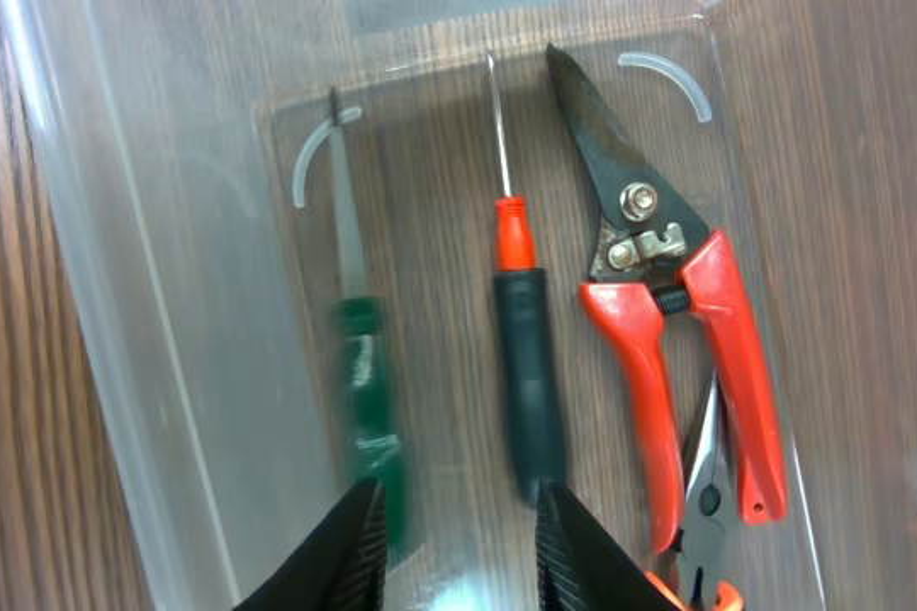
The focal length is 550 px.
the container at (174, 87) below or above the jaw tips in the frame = Above.
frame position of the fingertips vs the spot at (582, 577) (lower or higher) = Higher.
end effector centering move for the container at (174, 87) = Left: 94 millimeters, up: 61 millimeters.
